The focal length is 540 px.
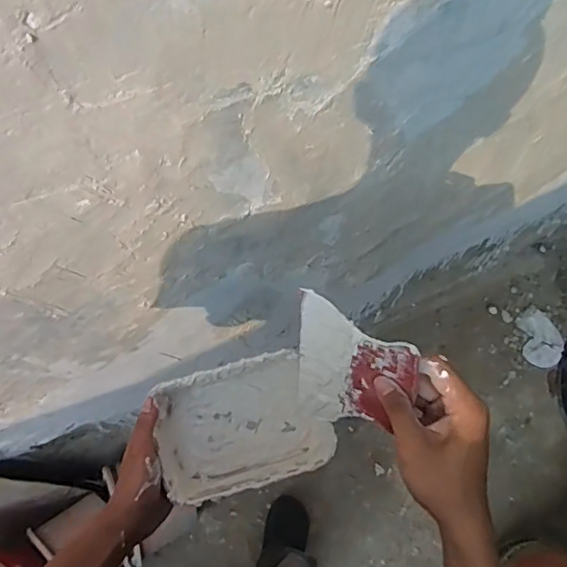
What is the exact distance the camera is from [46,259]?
552 mm

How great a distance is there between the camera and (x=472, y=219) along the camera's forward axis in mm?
1121

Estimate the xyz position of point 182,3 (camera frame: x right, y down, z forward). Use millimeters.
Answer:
(-67, -186, 361)

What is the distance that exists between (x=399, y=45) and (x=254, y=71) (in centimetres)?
14.9

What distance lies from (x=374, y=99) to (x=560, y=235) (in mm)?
1386

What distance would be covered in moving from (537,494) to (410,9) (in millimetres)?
1484

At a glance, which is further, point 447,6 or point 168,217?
point 168,217

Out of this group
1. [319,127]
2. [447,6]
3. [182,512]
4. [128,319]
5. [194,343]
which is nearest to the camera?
[447,6]

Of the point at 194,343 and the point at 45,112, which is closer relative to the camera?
the point at 45,112

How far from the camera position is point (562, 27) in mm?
616

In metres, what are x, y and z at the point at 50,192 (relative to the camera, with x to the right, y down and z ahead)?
(-0.200, -0.078, 0.467)

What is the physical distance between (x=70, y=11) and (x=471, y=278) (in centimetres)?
145.6

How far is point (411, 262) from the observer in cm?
121.0

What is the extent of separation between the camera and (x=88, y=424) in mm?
1165

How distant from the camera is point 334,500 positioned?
4.947 ft

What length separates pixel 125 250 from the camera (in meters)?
0.61

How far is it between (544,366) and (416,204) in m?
0.98

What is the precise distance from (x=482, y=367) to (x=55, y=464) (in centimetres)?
119.8

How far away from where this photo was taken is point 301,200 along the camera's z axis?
0.69 m

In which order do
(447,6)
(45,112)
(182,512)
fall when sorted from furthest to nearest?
(182,512) → (447,6) → (45,112)

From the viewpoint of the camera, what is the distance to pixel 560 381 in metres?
1.59

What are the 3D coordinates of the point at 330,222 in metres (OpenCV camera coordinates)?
(0.069, -0.090, 0.796)

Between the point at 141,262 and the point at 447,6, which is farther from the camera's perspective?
the point at 141,262
